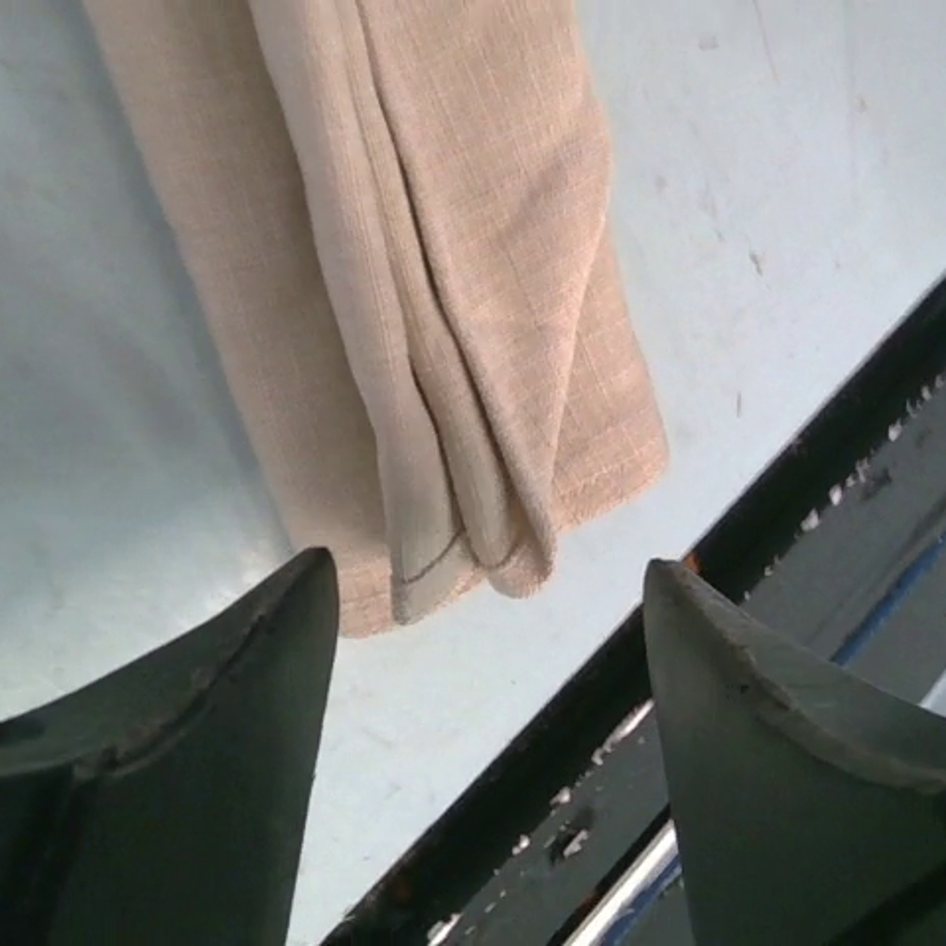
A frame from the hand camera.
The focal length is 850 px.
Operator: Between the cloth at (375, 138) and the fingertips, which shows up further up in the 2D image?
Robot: The cloth at (375, 138)
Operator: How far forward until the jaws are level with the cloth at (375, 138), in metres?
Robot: 0.056 m
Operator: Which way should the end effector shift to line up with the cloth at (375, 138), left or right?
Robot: Left
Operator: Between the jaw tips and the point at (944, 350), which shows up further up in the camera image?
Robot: The point at (944, 350)
